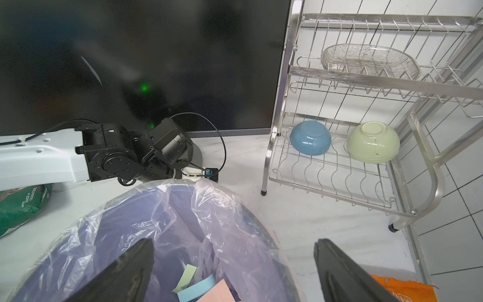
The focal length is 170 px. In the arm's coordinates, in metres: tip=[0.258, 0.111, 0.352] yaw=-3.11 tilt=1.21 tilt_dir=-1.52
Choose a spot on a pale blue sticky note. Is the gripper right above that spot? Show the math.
Pale blue sticky note: at (202, 287)
Going straight down, the gripper lands at: (243, 298)
Gap right in the picture ~ -0.065 m
Gap up in the picture ~ 0.005 m
Picture right, in the arm's axes = (cos(yaw), sin(yaw)) = (cos(-3.11), sin(-3.11)) = (-1.000, -0.032)
Picture up, in the arm's axes = (-sin(yaw), cos(yaw)) = (0.032, -1.000)
Move = gap right * picture right + gap up * picture up = -0.065 * (-1.000, -0.032) + 0.005 * (0.032, -1.000) = (0.065, -0.003) m
Target = tip + move = (0.258, 0.111) + (0.065, -0.003) = (0.323, 0.108) m
Distance to move = sqrt(0.065**2 + (-0.003)**2) = 0.065 m
Lined up (within 0.02 m)? 0.065 >= 0.02, so no
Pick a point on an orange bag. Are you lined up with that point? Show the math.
Orange bag: at (408, 291)
Going straight down, the gripper lands at: (243, 298)
Gap right in the picture ~ 0.312 m
Gap up in the picture ~ 0.011 m
Picture right, in the arm's axes = (cos(yaw), sin(yaw)) = (cos(-3.11), sin(-3.11)) = (-1.000, -0.032)
Picture up, in the arm's axes = (-sin(yaw), cos(yaw)) = (0.032, -1.000)
Move = gap right * picture right + gap up * picture up = 0.312 * (-1.000, -0.032) + 0.011 * (0.032, -1.000) = (-0.312, -0.021) m
Target = tip + move = (0.258, 0.111) + (-0.312, -0.021) = (-0.054, 0.090) m
Distance to move = sqrt((-0.312)**2 + (-0.021)**2) = 0.313 m
Lined up (within 0.02 m)? 0.313 >= 0.02, so no
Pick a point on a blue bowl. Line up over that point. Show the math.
Blue bowl: at (311, 140)
Going straight down, the gripper lands at: (243, 298)
Gap right in the picture ~ 0.199 m
Gap up in the picture ~ 0.321 m
Picture right, in the arm's axes = (cos(yaw), sin(yaw)) = (cos(-3.11), sin(-3.11)) = (-1.000, -0.032)
Picture up, in the arm's axes = (-sin(yaw), cos(yaw)) = (0.032, -1.000)
Move = gap right * picture right + gap up * picture up = 0.199 * (-1.000, -0.032) + 0.321 * (0.032, -1.000) = (-0.189, -0.327) m
Target = tip + move = (0.258, 0.111) + (-0.189, -0.327) = (0.069, -0.216) m
Distance to move = sqrt((-0.189)**2 + (-0.327)**2) = 0.378 m
Lined up already (within 0.02 m)? 0.378 >= 0.02, so no
